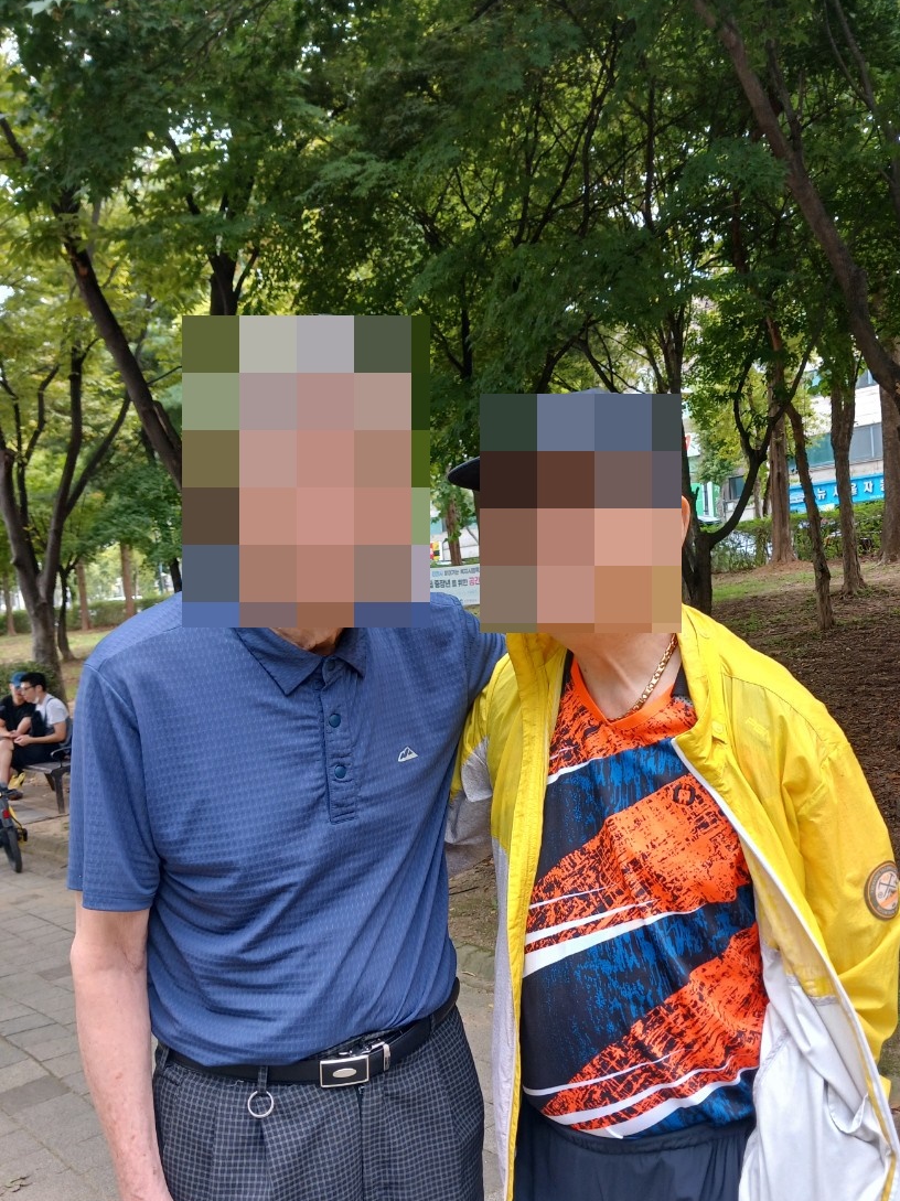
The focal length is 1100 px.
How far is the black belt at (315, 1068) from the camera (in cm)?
125.0
